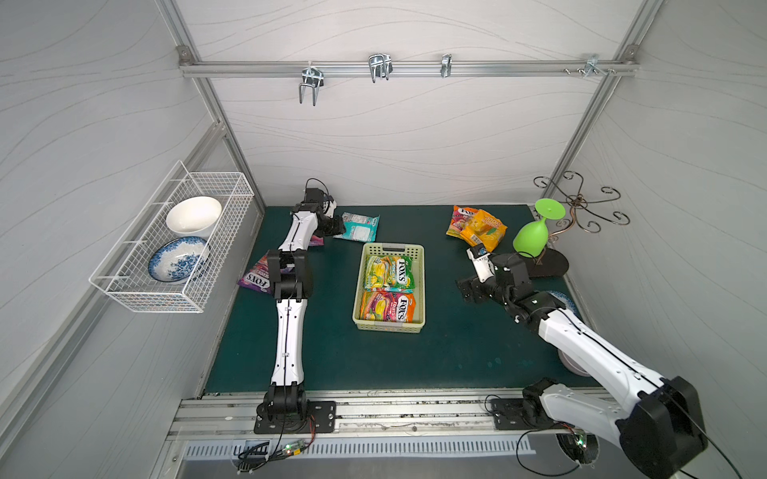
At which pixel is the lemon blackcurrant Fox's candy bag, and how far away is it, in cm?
(394, 306), 93.0 cm
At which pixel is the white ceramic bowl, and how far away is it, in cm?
(187, 216), 78.6 cm
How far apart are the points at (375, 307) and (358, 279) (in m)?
0.103
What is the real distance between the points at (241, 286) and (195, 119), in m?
0.541
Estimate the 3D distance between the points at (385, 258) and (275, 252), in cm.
41.5
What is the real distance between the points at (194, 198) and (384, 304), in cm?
59.5
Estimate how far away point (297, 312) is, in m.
0.701
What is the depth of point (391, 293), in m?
0.962
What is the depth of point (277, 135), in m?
1.009
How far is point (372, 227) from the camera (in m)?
1.156
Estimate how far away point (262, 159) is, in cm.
109.1
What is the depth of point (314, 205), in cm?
88.4
